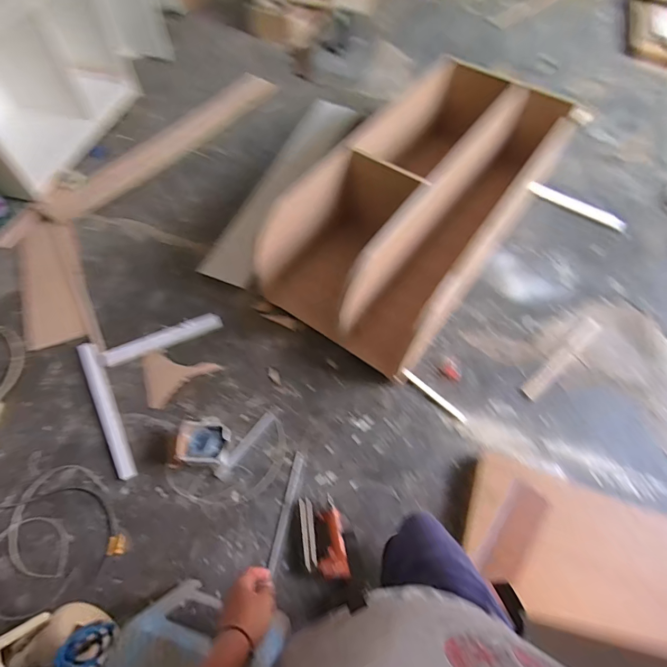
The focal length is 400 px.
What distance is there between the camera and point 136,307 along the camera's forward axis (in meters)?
1.652

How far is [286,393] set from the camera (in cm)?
150.2

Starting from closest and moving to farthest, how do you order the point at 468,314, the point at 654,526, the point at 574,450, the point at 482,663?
the point at 482,663 → the point at 654,526 → the point at 574,450 → the point at 468,314

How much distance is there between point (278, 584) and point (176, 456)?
515 millimetres

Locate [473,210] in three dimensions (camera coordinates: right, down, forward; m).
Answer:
(0.629, -0.556, 1.798)

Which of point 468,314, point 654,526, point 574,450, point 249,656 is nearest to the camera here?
point 249,656

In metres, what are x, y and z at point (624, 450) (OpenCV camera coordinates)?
(1.087, 0.435, 1.491)

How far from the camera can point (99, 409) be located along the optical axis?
1455mm

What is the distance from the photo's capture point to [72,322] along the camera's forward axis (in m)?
1.628

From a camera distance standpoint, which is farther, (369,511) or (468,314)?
(468,314)

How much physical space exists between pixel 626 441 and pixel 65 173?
2777 mm

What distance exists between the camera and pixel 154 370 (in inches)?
60.22

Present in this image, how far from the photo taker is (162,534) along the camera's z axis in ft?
4.178

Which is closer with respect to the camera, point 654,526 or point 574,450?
point 654,526

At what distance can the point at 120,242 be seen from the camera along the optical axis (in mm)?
1769

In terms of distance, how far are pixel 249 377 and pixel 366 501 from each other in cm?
62.0

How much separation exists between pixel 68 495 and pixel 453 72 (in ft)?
8.036

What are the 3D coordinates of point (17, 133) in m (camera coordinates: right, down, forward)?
(-1.431, -0.903, 1.807)

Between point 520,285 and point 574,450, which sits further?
point 520,285

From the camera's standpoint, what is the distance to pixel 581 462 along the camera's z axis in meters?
1.461

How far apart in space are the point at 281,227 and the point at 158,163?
101.6cm

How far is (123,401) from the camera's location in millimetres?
1478

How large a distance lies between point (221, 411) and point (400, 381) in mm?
679
